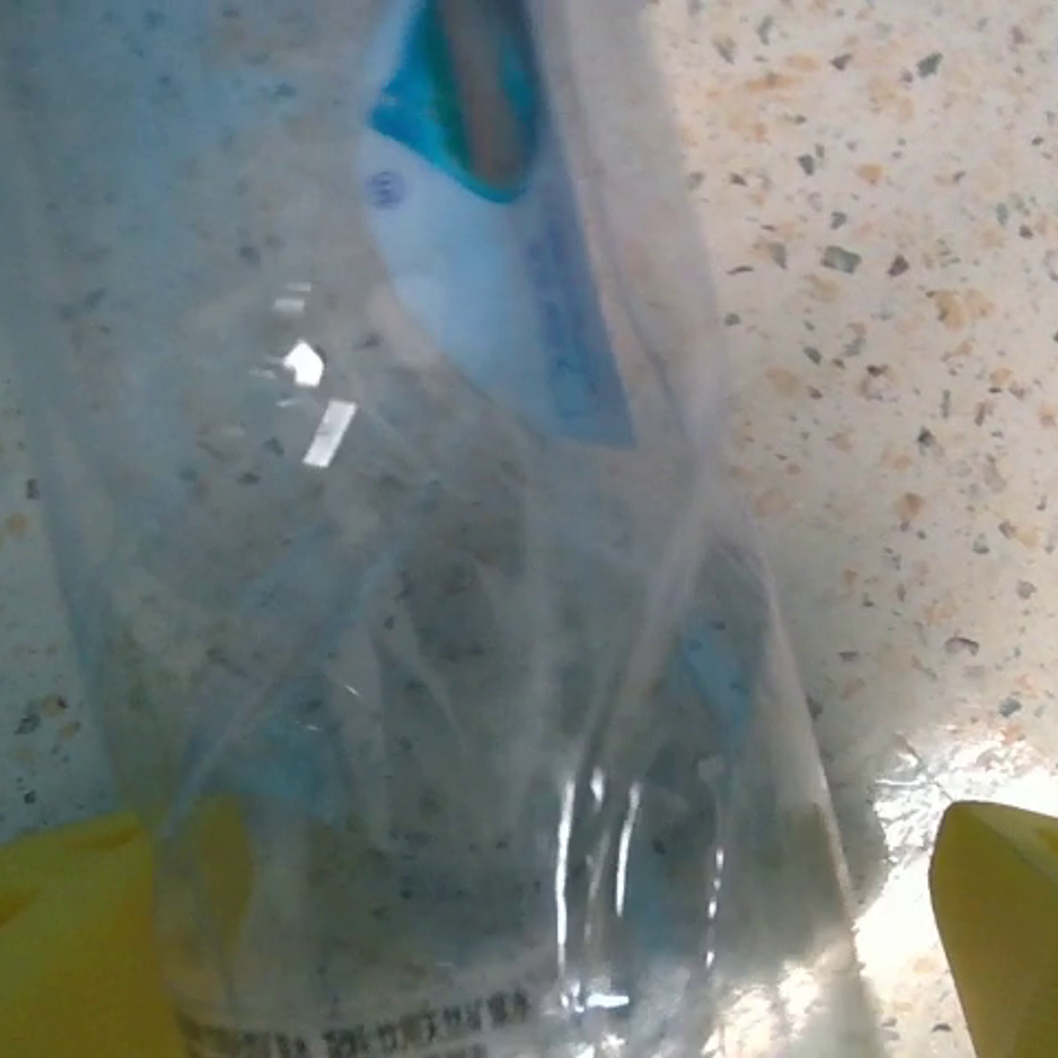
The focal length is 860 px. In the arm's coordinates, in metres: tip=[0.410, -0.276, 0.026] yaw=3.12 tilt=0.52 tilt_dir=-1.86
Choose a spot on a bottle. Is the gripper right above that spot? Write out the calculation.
Bottle: pixel (424, 664)
Going straight down, the gripper lands at: (573, 812)
Gap right in the picture ≈ -0.018 m
Gap up in the picture ≈ 0.019 m
Picture right, in the arm's axes = (cos(yaw), sin(yaw)) = (cos(3.12), sin(3.12)) = (-1.000, 0.022)
Picture up, in the arm's axes = (-sin(yaw), cos(yaw)) = (-0.022, -1.000)
Move = gap right × picture right + gap up × picture up = -0.018 × (-1.000, 0.022) + 0.019 × (-0.022, -1.000) = (0.018, -0.019) m
Target = tip + move = (0.410, -0.276) + (0.018, -0.019) = (0.428, -0.295) m
Length of the move = √(0.018² + (-0.019)²) = 0.026 m
Lined up (within 0.02 m)? 0.026 ≥ 0.02, so no
